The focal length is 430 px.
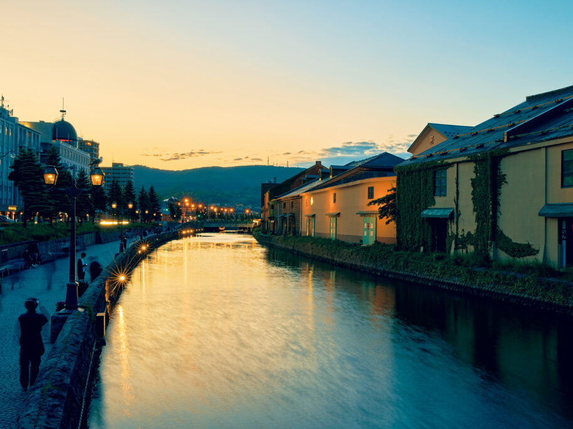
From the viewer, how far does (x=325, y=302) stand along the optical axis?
21.0 m

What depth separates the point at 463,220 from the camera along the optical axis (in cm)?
2600

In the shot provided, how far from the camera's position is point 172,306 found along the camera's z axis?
19689mm

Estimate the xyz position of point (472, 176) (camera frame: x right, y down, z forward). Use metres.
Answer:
(11.06, -2.27, 25.00)

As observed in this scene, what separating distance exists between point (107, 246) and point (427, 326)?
39809 mm

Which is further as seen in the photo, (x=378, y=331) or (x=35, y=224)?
(x=35, y=224)

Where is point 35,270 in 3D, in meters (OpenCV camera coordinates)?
(-14.58, 3.26, 25.06)

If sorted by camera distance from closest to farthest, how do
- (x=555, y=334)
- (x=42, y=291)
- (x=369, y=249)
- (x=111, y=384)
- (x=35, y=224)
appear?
(x=111, y=384) → (x=555, y=334) → (x=42, y=291) → (x=369, y=249) → (x=35, y=224)

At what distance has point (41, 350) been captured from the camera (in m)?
8.49

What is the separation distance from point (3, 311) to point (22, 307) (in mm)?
736

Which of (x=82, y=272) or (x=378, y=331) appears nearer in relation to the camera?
(x=378, y=331)

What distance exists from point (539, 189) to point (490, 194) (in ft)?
9.98

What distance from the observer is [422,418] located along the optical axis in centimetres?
856

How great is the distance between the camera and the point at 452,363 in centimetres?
1186

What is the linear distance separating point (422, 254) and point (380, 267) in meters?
3.61

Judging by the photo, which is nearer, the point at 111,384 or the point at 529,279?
the point at 111,384

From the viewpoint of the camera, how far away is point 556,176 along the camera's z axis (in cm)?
1973

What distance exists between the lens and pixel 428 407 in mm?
9025

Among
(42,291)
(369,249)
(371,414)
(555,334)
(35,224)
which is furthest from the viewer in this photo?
(35,224)

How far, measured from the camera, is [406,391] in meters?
9.90

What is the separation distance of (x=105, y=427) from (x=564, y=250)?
20232 mm

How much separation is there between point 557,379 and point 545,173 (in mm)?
12741

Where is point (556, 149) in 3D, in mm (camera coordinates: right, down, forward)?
(12743, -3049, 19741)
